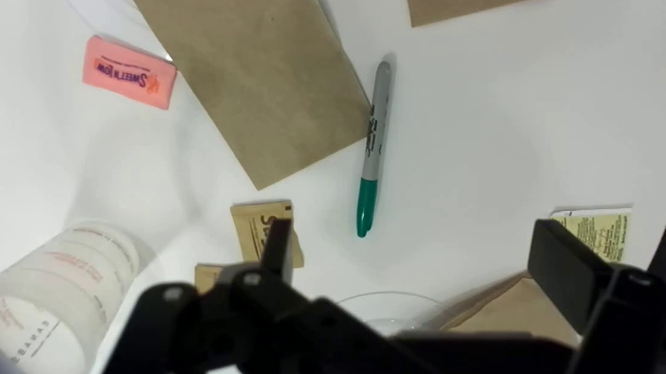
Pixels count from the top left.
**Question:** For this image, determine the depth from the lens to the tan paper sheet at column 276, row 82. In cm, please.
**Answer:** Close to 31.2cm.

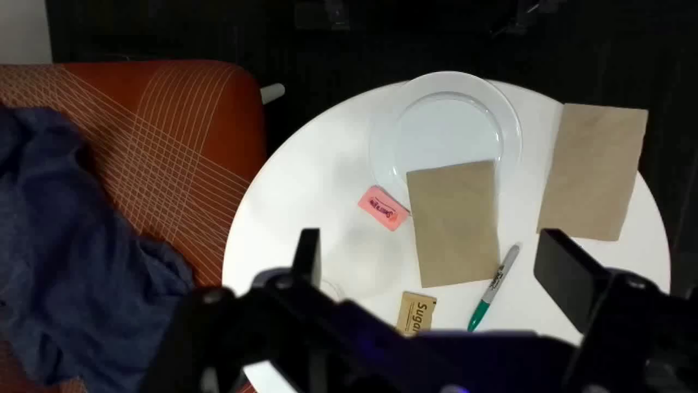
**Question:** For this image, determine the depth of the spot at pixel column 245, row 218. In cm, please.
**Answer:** Close to 53.6cm.

